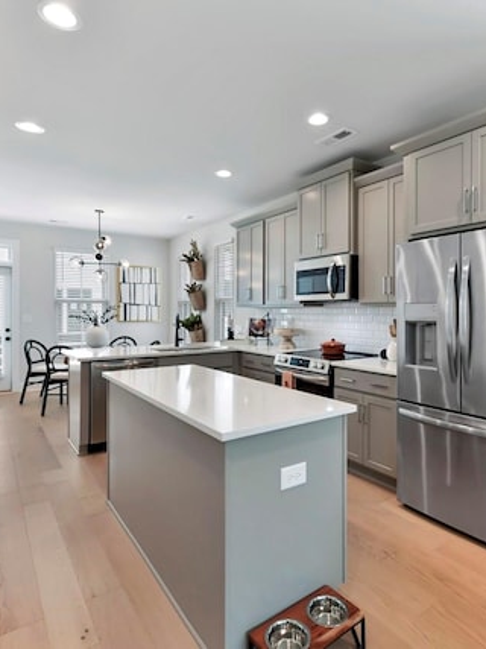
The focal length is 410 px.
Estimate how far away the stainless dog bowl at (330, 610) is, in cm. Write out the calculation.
Edge pixels: (307, 610), (349, 610)
Real size ≈ 17.1 cm
Size in the image = 349 - 307 = 42 px
Depth = focal length × real size / size in the image = 410 × 17.1 / 42 = 166.9 cm
